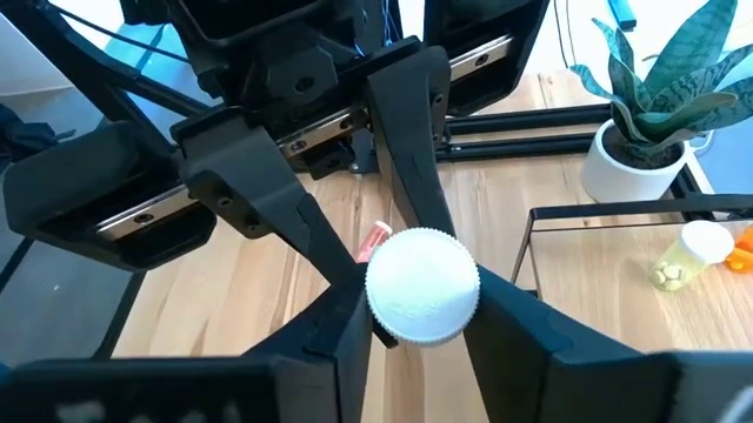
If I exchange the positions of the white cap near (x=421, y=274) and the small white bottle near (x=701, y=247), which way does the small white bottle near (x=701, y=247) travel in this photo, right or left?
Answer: Left.
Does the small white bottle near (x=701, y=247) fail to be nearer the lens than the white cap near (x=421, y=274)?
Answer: Yes.
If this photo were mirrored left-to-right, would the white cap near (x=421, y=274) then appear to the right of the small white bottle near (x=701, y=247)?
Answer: Yes.
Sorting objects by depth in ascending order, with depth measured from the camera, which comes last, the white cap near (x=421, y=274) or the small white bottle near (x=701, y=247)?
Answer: The small white bottle.
